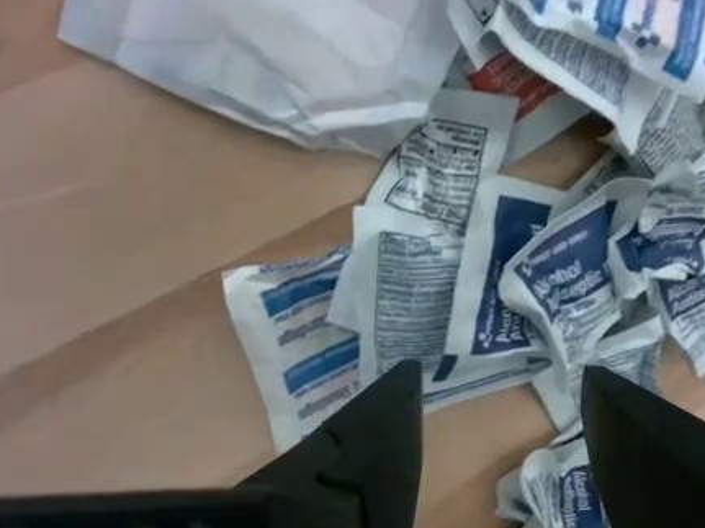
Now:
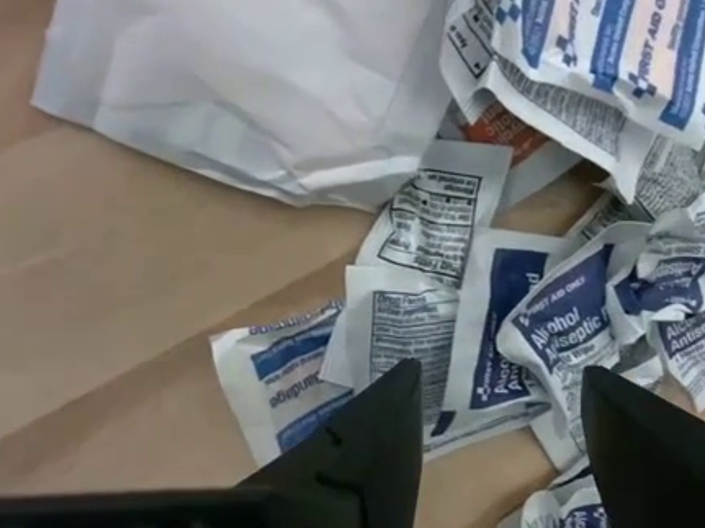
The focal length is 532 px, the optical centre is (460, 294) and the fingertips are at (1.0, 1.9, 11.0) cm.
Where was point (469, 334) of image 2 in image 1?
[472, 280]
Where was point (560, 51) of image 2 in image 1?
out of view
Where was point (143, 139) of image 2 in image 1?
[162, 76]
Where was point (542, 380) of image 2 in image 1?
[543, 331]
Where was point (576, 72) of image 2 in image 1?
[581, 20]
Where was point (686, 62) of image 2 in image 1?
[690, 14]
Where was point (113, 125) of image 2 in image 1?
[134, 60]
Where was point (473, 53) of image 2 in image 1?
[480, 0]
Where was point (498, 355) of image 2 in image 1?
[500, 303]
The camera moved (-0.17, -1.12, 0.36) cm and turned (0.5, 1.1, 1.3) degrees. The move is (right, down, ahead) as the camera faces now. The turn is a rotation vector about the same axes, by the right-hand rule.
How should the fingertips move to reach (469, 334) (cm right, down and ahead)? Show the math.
Match in image 1: (472, 280)
Lens distortion: small
Without the rotation = (472, 280) rotated by (-0.5, -1.1, -1.3) degrees = (462, 284)
Parallax in y = 284 - 334 = -50 px
Pixels from centre = 284 - 294 = -10 px
Depth = (focal length × move down - pixels from centre × move ahead) / parallax = (532 × (-1.12) - (-10) × 0.36) / (-50) = (-595.84 - (-3.6)) / (-50) = -592.24 / (-50) = 11.8 cm
Right of the camera = (x - centre x) × depth / focal length = (469 - 460) × 11.8 / 532 = 0.2 cm
Down from the camera = (y - centre y) × depth / focal length = (334 - 294) × 11.8 / 532 = 0.9 cm
Offset = (right, down, depth) - fingertips = (0.2, 0.9, 11.8) - (1.0, 1.9, 11.0) = (-0.8, -1.0, 0.8) cm
Between the fingers? maybe
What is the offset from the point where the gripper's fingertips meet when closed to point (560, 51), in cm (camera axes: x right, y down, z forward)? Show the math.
Match in image 1: out of view, so can't triangulate
Depth by eye ≈ 9.9 cm
Right of the camera = (x - centre x) × depth / focal length = (560 - 460) × 9.9 / 532 = 1.9 cm
Down from the camera = (y - centre y) × depth / focal length = (51 - 294) × 9.9 / 532 = -4.5 cm
Offset = (right, down, depth) - fingertips = (1.9, -4.5, 9.9) - (1.0, 1.9, 11.0) = (0.9, -6.4, -1.1) cm
Between the fingers? no
